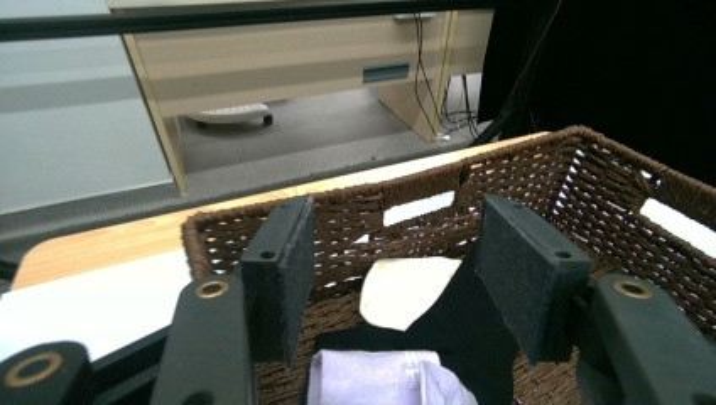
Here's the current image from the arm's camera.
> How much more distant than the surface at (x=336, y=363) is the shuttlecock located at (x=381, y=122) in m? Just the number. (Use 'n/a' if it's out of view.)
n/a
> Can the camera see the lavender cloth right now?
Yes
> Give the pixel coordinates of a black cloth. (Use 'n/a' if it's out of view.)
(x=456, y=333)
